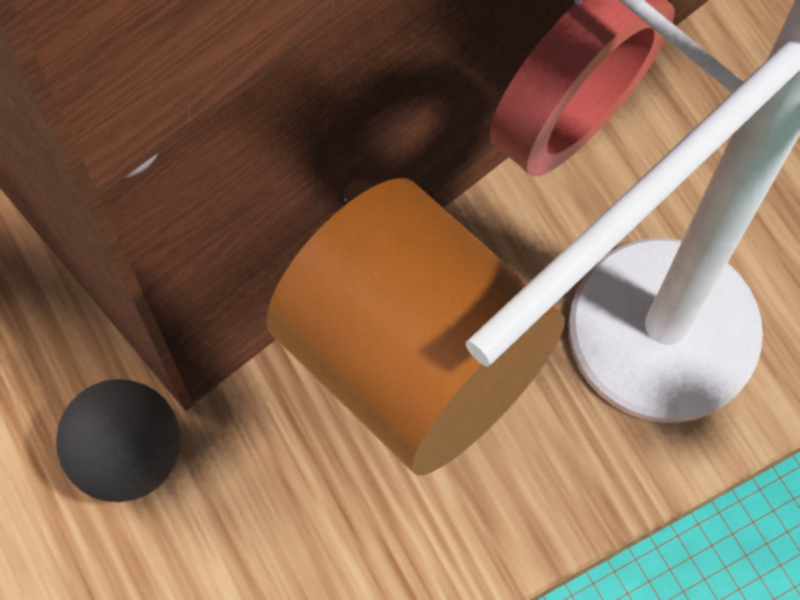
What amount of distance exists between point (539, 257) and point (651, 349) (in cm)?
8.8

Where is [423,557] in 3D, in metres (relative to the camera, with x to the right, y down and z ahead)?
(0.013, 0.142, 0.798)

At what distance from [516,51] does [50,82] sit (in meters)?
0.40

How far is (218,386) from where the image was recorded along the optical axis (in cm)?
83.2

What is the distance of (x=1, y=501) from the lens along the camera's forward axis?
0.81 meters

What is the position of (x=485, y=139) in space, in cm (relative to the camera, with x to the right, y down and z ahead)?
(5.2, -9.8, 88.3)

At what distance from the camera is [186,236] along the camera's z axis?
2.819 ft

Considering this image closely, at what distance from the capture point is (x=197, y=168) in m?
0.88

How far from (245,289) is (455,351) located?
36.5 cm

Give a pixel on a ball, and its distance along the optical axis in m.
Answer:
[118,440], 0.754 m

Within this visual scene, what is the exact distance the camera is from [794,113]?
1.862ft

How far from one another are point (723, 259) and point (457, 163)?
0.22 metres

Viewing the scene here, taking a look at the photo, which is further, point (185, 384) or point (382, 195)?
point (185, 384)

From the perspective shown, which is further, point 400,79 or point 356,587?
point 400,79

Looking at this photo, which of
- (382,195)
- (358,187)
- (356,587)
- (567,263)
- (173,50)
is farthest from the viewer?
(358,187)

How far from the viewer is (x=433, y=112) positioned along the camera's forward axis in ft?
2.92

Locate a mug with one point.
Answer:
[407, 323]

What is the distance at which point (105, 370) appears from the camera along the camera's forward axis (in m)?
0.84

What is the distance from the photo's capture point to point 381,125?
2.907 feet
